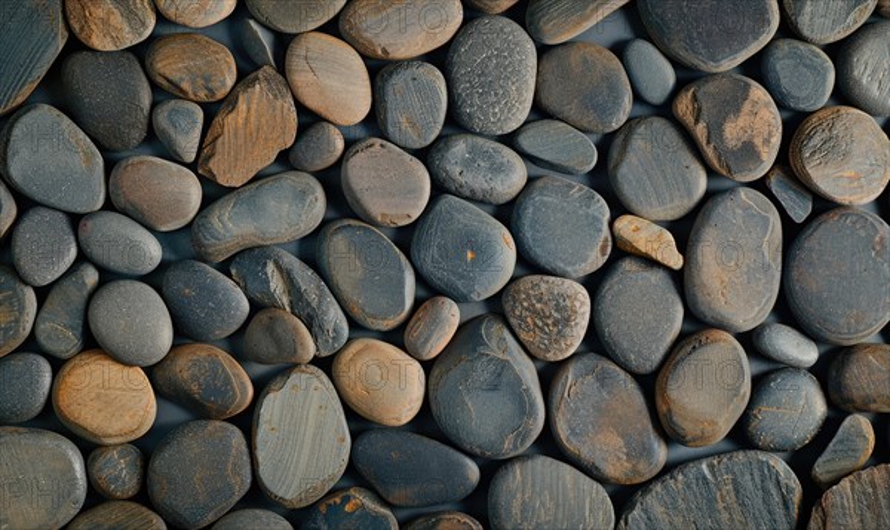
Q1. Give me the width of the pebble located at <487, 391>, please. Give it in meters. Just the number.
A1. 0.049

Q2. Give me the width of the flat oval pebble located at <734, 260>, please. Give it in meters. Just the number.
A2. 0.042

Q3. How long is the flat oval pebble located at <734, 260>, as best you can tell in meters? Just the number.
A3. 0.064

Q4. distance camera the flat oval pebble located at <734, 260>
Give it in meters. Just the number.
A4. 0.604

